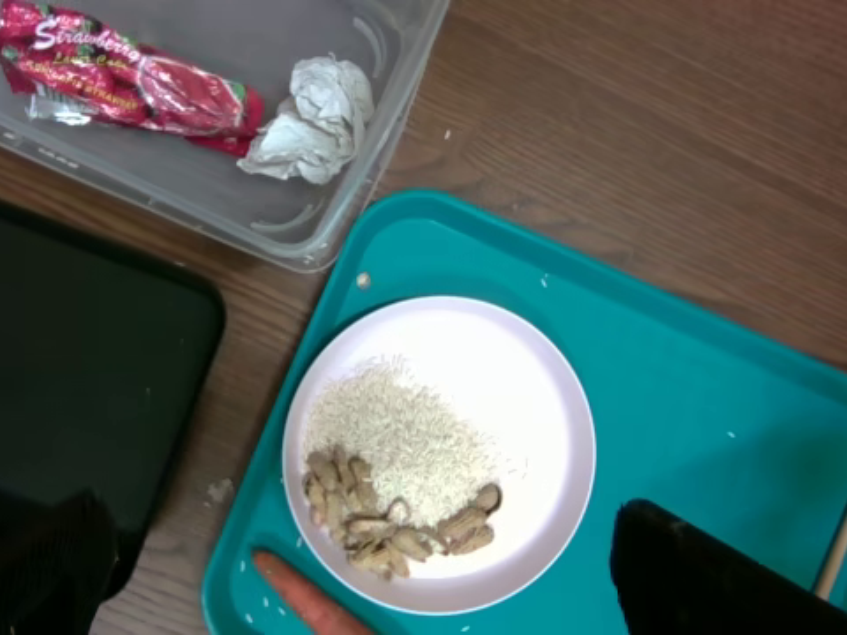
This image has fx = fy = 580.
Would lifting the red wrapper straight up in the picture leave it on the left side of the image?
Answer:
yes
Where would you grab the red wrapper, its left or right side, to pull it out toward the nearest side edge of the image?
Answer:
left
